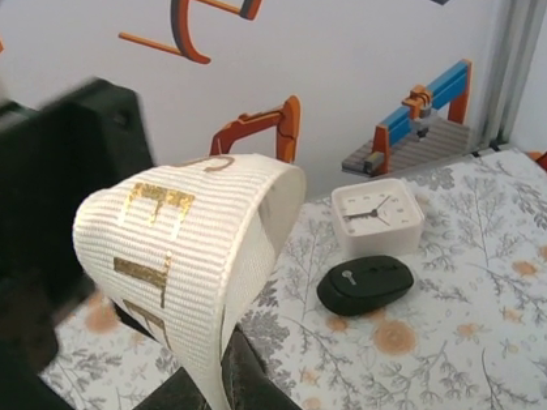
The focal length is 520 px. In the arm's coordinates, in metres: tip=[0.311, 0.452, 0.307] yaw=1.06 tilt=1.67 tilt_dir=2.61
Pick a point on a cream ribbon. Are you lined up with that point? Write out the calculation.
Cream ribbon: at (182, 242)
Spot straight below the gripper: below the picture
Gap right in the picture ≈ 0.002 m
Gap up in the picture ≈ -0.023 m, after correcting for the viewing angle (in raw pixels, the point is above the landing spot)
Picture right, in the arm's axes = (cos(yaw), sin(yaw)) = (cos(1.06), sin(1.06)) = (0.489, 0.872)
Picture up, in the arm's axes = (-sin(yaw), cos(yaw)) = (-0.872, 0.489)
Move = gap right × picture right + gap up × picture up = 0.002 × (0.489, 0.872) + (-0.023) × (-0.872, 0.489) = (0.021, -0.010) m
Goal = tip + move = (0.311, 0.452) + (0.021, -0.010) = (0.332, 0.442) m
Distance to move = √(0.021² + (-0.010)²) = 0.023 m
Lined up (within 0.02 m)? 0.023 ≥ 0.02, so no
